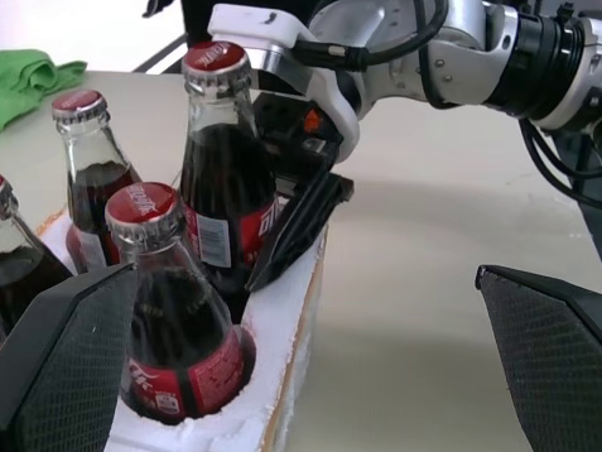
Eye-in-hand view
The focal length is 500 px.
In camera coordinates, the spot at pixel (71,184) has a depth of 27.8 centimetres.
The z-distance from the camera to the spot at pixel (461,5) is 28.9 centimetres.
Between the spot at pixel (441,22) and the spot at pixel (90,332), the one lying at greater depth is the spot at pixel (441,22).
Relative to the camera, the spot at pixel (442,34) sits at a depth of 28.7 centimetres.
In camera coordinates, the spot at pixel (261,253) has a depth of 26.0 centimetres.
